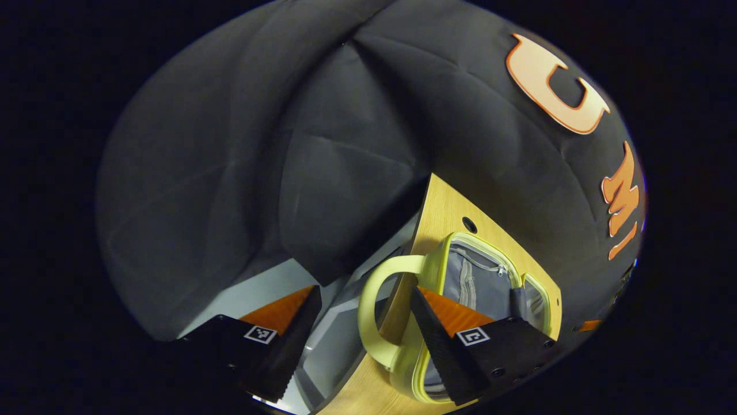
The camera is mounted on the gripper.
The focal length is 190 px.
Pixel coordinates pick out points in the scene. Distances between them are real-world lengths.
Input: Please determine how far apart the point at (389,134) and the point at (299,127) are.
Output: About 24.2 cm, straight-line.
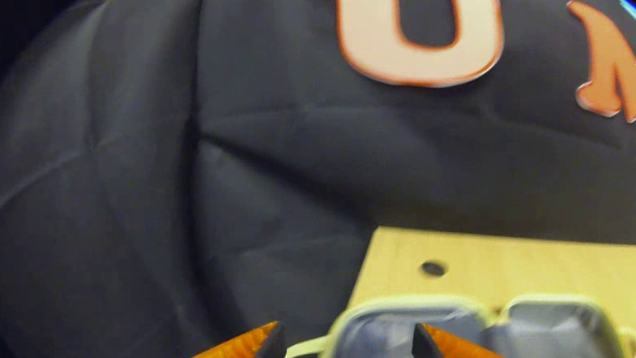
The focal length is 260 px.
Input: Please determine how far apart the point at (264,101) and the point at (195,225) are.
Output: About 35.3 cm, straight-line.
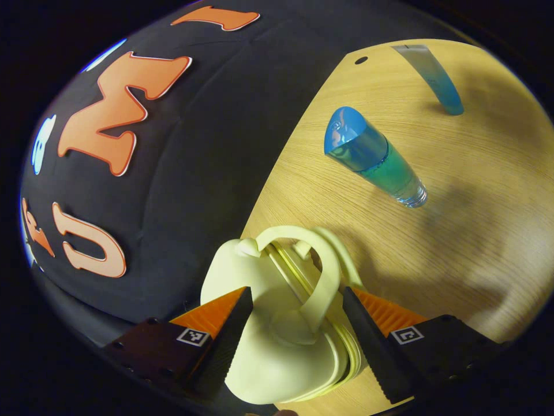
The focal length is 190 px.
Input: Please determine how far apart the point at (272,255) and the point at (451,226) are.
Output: About 21.7 cm, straight-line.
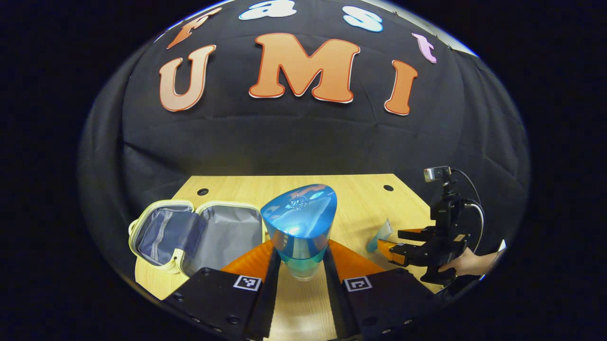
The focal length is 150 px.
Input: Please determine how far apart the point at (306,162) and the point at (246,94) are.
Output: About 39.1 cm, straight-line.
